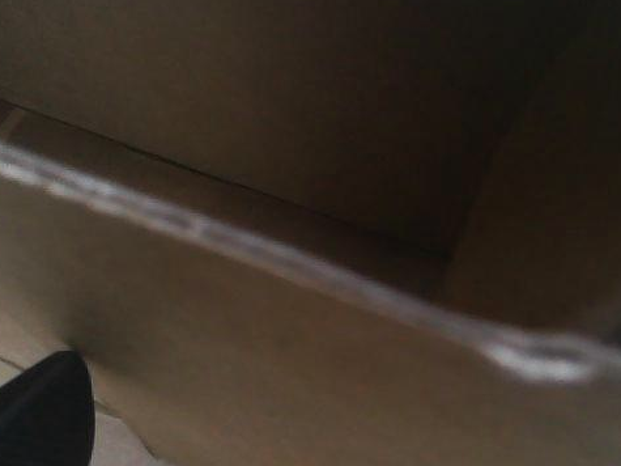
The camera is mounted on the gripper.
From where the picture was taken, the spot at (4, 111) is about 28 centimetres away.
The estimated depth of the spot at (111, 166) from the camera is 27 centimetres.
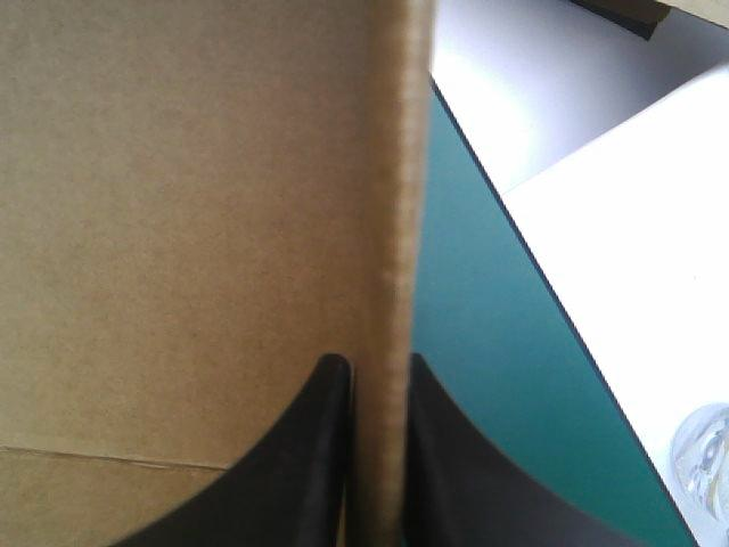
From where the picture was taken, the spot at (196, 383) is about 18 centimetres away.
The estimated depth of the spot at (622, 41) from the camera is 30 centimetres.
